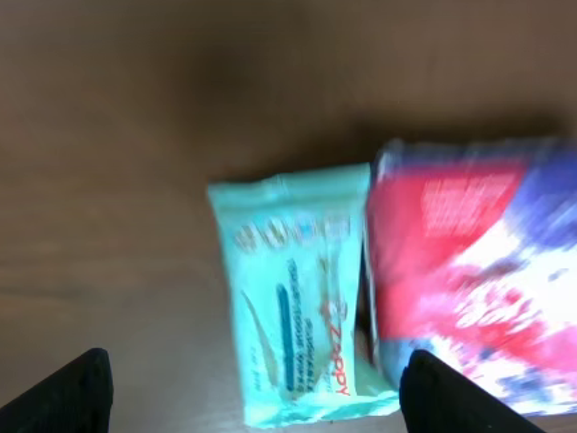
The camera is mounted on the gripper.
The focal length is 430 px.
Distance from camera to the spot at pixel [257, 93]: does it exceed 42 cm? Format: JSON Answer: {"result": false}
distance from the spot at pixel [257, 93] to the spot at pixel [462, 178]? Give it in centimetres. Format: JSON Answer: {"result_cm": 12}
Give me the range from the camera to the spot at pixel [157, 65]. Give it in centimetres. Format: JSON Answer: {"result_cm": 24}
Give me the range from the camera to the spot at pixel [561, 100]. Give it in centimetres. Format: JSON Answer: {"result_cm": 26}
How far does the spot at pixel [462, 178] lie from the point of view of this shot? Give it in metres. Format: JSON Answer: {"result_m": 0.20}
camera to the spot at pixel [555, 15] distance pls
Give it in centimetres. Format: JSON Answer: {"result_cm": 26}
